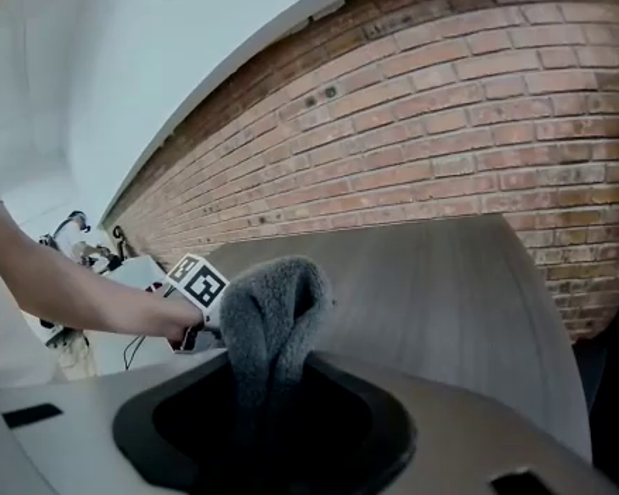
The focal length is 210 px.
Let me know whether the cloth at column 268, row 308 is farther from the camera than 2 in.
Yes
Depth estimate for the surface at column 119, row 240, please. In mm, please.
2327
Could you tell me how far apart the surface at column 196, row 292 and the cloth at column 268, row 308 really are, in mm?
268
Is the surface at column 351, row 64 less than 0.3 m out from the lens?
No
